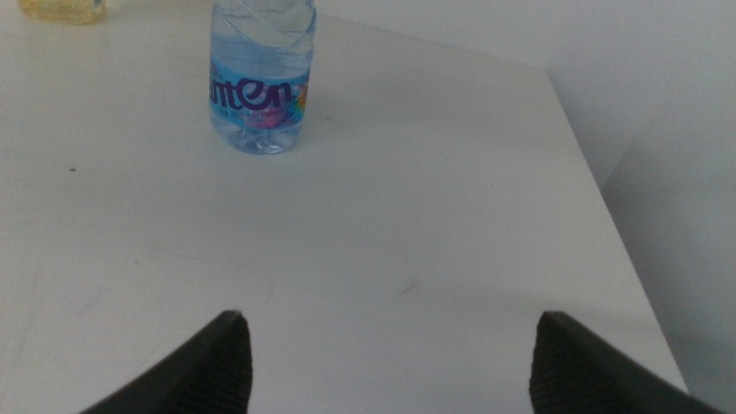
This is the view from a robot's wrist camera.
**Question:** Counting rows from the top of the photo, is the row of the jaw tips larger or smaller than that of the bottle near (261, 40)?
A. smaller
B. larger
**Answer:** B

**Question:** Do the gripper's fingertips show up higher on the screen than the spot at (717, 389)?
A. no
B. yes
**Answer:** B

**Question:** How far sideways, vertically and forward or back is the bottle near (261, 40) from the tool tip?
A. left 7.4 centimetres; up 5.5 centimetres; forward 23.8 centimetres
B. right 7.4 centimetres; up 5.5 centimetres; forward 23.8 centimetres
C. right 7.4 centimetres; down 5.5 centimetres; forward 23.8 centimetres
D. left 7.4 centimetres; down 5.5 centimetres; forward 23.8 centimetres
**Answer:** A

